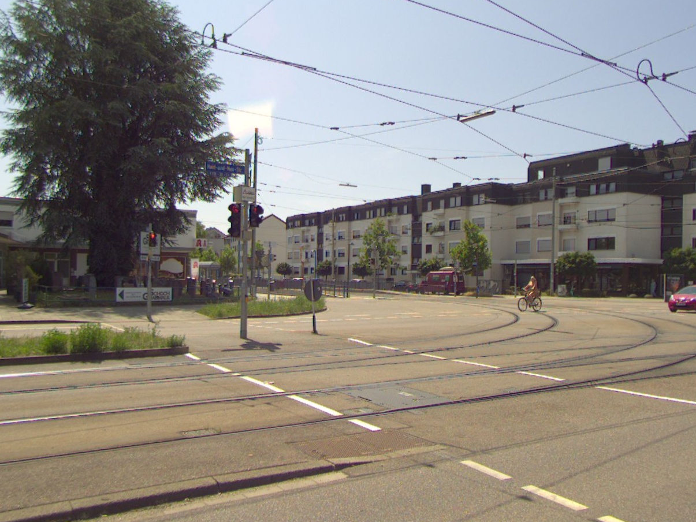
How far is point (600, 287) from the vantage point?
57.7 meters

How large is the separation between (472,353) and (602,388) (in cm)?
367

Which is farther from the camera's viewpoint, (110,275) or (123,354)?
(110,275)

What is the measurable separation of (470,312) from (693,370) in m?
14.3

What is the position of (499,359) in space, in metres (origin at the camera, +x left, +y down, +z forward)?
(-2.82, 1.79, 10.95)

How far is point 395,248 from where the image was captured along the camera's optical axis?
73.2 metres

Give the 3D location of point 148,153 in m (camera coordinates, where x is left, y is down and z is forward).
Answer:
(10.34, -5.33, 28.73)

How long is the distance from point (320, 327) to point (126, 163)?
1689 centimetres

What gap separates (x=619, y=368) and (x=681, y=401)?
9.35 ft

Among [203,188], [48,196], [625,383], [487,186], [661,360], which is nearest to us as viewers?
[625,383]

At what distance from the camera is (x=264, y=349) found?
11.5 meters

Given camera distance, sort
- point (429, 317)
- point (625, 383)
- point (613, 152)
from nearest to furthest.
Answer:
point (625, 383) < point (429, 317) < point (613, 152)

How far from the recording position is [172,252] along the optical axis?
169 ft

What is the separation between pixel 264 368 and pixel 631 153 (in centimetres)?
6511

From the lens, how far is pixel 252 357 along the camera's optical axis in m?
10.5

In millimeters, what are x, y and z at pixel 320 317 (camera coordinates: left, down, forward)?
(1041, 2032, 21076)

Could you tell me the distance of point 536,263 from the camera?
213 ft

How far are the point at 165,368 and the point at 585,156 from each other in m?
65.0

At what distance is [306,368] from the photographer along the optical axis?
9.55 meters

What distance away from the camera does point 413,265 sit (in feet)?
254

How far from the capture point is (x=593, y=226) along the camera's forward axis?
61589 mm

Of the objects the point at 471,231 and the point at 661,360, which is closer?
the point at 661,360

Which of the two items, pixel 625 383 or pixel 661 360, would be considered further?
pixel 661 360
